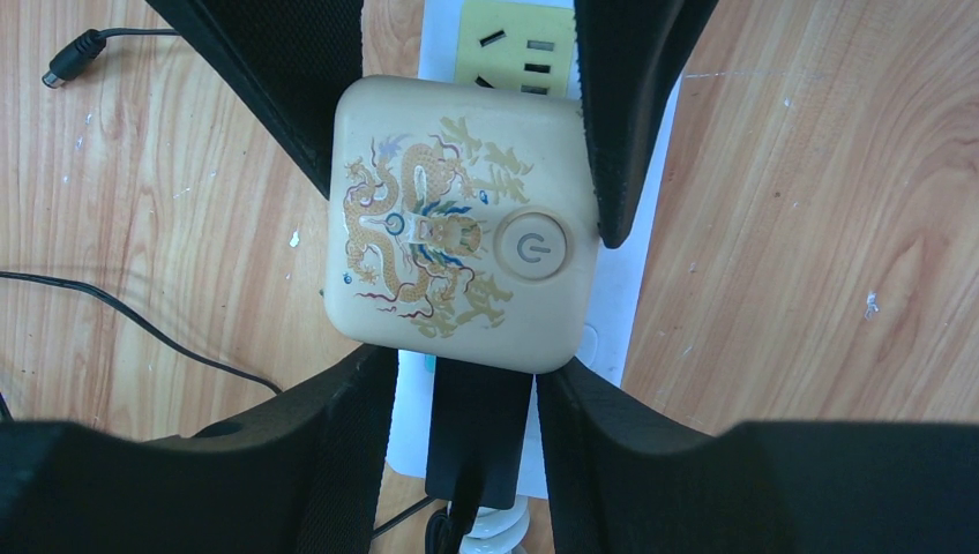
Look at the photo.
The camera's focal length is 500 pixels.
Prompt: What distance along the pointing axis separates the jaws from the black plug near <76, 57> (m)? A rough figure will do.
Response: approx. 0.09 m

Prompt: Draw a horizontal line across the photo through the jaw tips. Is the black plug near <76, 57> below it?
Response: no

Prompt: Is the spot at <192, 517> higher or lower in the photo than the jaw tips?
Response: lower

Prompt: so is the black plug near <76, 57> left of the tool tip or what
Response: yes

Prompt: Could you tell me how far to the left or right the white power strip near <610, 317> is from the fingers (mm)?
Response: right 46 mm

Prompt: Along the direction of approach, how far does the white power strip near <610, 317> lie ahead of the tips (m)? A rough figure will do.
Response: approx. 0.01 m

